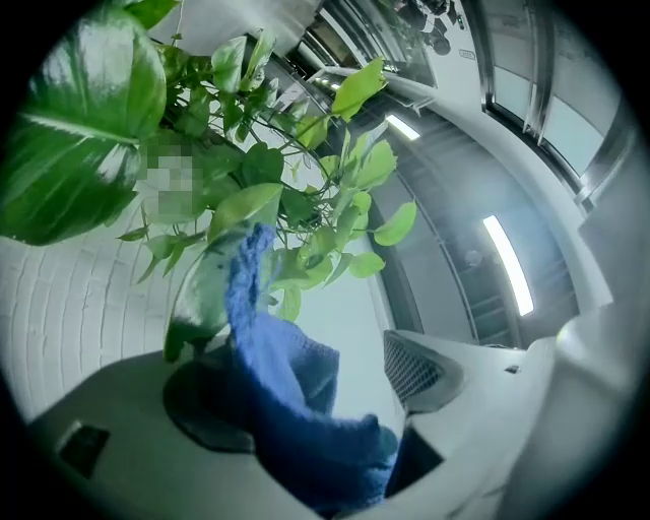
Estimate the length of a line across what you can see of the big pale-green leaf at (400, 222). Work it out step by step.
Actual size ≈ 14.7 cm
Endpoints: (379, 244), (416, 208)
Size in pixels = √((416 − 379)² + (244 − 208)²) = 52 px
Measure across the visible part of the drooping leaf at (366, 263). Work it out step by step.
Actual size ≈ 10.8 cm
Endpoints: (350, 272), (380, 257)
Size in pixels = √((380 − 350)² + (272 − 257)²) = 34 px
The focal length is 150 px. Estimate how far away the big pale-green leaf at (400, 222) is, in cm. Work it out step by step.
Depth = focal length × actual size / size in pixels = 150 × 14.7 / 52 = 42.4 cm
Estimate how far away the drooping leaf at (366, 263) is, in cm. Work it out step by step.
Depth = focal length × actual size / size in pixels = 150 × 10.8 / 34 = 47.6 cm
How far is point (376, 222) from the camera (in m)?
2.34
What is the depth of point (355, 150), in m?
0.36
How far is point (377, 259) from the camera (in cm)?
45.7
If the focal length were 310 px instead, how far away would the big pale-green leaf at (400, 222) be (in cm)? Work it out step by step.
Depth = focal length × actual size / size in pixels = 310 × 14.7 / 52 = 87.6 cm
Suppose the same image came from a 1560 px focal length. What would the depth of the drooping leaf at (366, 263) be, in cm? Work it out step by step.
Depth = focal length × actual size / size in pixels = 1560 × 10.8 / 34 = 495.5 cm
